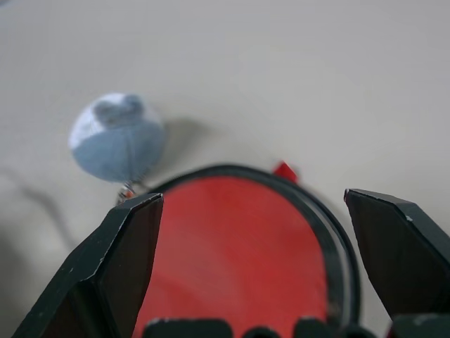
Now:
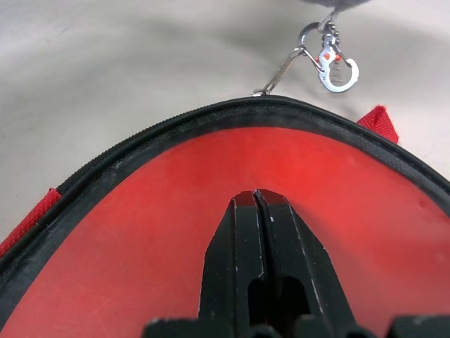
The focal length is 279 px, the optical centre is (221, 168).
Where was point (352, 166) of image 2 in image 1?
[251, 217]
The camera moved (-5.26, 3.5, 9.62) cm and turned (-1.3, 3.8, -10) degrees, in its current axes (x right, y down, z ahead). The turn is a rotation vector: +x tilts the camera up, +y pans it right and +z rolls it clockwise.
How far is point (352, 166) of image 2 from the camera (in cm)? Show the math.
Match in image 1: (251, 217)
Lens distortion: small
Without the rotation = (251, 217) rotated by (1.3, -3.8, 10) degrees = (224, 213)
Disparity in x = 224 - 352 = -128 px
Pixels from centre = 224 - 221 = 3 px
Depth = (focal length · move right - pixels from centre · move ahead) / disparity = (279 · (-5.26) - 3 · 9.62) / (-128) = (-1467.54 - 28.86) / (-128) = -1496.4 / (-128) = 11.7 cm
